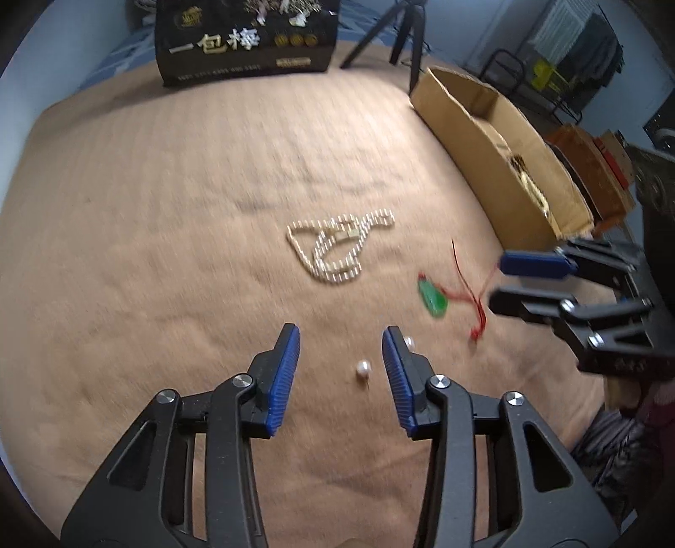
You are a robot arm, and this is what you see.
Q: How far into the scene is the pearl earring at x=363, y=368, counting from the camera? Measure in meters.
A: I'd say 0.151 meters.
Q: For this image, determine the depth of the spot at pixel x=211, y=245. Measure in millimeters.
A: The camera is 164 millimeters from the spot at pixel x=211, y=245.
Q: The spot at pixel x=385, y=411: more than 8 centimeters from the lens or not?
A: yes
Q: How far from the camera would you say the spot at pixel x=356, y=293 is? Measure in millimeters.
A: 174 millimeters.
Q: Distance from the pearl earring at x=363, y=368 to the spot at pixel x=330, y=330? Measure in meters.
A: About 0.032 meters apart.
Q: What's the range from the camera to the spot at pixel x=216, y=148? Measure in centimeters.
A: Around 19.9 centimeters.
